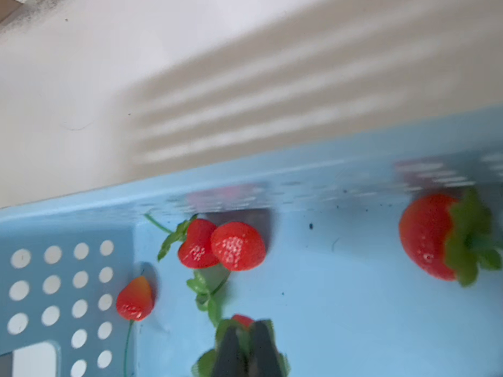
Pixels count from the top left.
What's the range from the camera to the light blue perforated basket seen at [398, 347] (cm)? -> 13.0
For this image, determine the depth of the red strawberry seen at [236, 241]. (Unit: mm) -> 165
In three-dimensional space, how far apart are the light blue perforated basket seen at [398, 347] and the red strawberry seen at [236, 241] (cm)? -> 7.2
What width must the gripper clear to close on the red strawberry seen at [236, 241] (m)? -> 0.023
